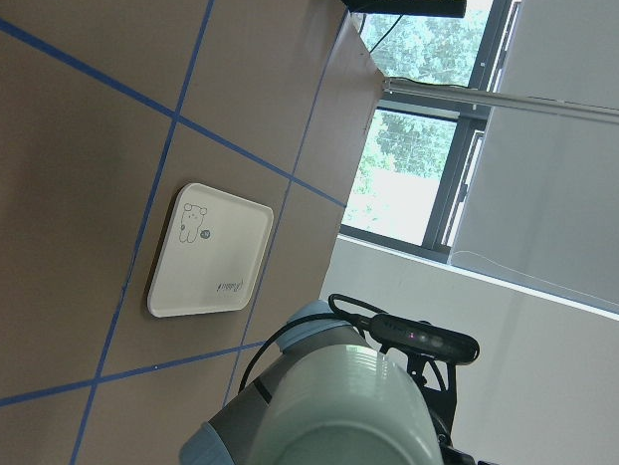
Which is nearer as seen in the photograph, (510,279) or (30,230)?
(30,230)

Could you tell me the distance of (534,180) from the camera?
2126 millimetres

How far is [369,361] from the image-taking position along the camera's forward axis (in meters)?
0.180

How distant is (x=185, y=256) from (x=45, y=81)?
0.352 meters

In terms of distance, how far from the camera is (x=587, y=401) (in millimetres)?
1874

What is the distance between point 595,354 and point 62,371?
1999mm

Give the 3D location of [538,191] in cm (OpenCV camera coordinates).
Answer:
(105.0, -18.7, 211.3)

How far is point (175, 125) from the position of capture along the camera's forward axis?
2.189ft

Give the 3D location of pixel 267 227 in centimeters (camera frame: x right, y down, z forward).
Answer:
(-9.0, -1.1, 98.1)

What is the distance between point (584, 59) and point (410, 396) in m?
2.471

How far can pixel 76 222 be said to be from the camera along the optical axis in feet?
1.849

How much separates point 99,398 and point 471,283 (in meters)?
1.787

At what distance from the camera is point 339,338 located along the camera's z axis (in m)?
0.479

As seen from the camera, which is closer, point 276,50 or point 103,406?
point 103,406

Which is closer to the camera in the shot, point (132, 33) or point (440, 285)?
point (132, 33)

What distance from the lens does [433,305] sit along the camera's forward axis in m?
2.178

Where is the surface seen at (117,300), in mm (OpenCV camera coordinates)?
(-274, 97, 661)

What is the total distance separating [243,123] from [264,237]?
0.266 meters

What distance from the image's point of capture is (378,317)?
38.2 centimetres

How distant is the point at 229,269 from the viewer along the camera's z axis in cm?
89.6

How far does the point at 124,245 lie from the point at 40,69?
25.2 cm

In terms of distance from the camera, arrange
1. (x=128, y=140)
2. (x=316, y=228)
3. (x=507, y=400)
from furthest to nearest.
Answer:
(x=507, y=400) → (x=316, y=228) → (x=128, y=140)

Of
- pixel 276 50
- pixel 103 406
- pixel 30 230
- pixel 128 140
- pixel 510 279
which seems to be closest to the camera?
pixel 30 230
